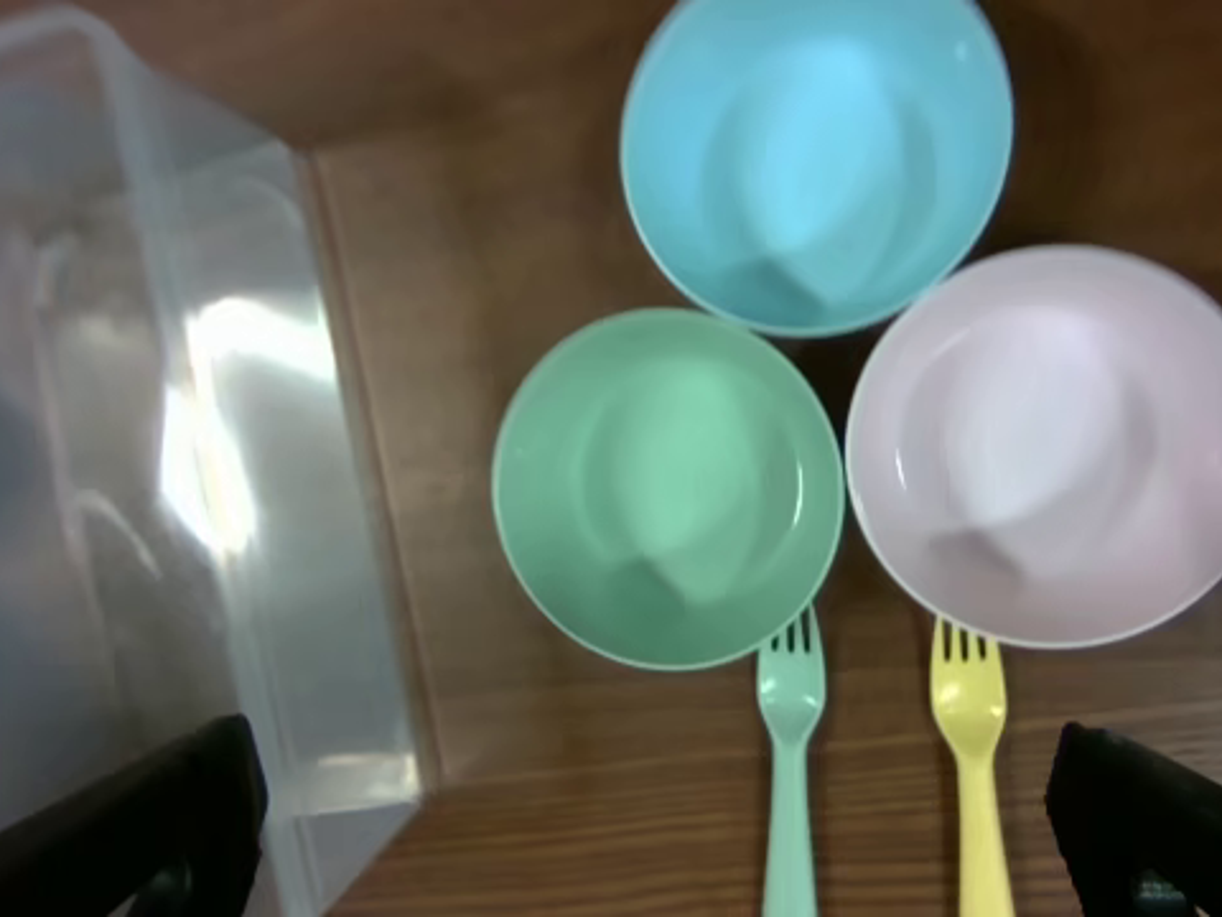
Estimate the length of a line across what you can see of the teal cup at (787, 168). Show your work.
Real size ≈ 12.0 cm
Edge pixels: (622, 168), (1004, 168)
Apparent size = 1004 - 622 = 382 px
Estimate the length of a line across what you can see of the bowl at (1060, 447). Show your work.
Real size ≈ 12.0 cm
Edge pixels: (1060, 248), (1060, 645)
Apparent size = 645 - 248 = 397 px
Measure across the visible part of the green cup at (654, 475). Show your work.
Real size ≈ 12.4 cm
Edge pixels: (541, 362), (793, 614)
Apparent size = √((793 - 541)² + (614 - 362)²) = 356 px
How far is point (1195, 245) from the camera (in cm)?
27.7
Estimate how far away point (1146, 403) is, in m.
0.277
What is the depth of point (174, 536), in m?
0.383
